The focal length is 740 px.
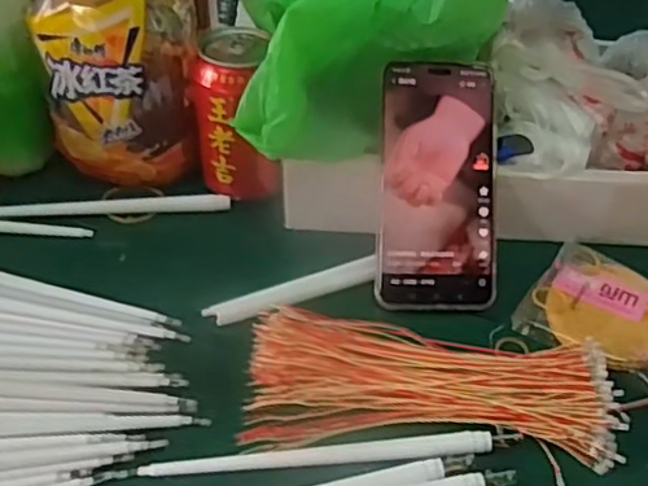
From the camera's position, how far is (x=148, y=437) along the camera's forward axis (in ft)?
1.38

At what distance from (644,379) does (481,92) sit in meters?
0.21

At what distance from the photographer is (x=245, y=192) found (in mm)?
559

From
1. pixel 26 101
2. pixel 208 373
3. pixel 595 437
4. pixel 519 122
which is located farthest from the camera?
pixel 26 101

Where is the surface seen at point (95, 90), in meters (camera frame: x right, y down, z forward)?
(-0.145, -0.102, 0.507)

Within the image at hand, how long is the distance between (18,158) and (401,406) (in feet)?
1.11

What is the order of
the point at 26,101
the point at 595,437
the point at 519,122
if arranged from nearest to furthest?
the point at 595,437 < the point at 519,122 < the point at 26,101

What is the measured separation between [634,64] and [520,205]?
0.21 m

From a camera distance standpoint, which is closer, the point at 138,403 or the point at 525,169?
the point at 138,403

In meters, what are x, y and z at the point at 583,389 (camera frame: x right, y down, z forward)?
(0.150, 0.084, 0.414)

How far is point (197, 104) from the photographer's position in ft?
1.72

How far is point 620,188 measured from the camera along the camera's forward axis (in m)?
0.49

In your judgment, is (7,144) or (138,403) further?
(7,144)

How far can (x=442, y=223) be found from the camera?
47.7cm

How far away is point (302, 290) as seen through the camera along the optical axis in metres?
0.49

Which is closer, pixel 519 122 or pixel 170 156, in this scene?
pixel 519 122

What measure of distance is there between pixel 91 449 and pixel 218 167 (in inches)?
8.31

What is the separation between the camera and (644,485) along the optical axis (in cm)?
39.0

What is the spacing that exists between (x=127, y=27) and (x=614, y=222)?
35.7cm

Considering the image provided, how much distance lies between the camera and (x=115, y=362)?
0.44 metres

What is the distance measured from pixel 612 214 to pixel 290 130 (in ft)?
0.78

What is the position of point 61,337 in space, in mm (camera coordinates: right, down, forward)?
(-146, 52, 459)

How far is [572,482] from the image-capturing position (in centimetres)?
39.2
